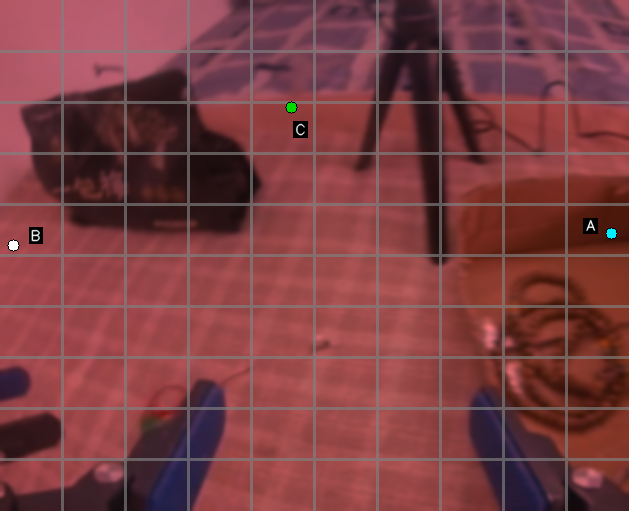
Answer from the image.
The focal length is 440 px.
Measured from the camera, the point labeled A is 27.7 cm away.
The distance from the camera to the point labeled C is 50.9 cm.
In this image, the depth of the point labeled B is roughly 44.6 cm.
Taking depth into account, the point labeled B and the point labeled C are 38.6 cm apart.
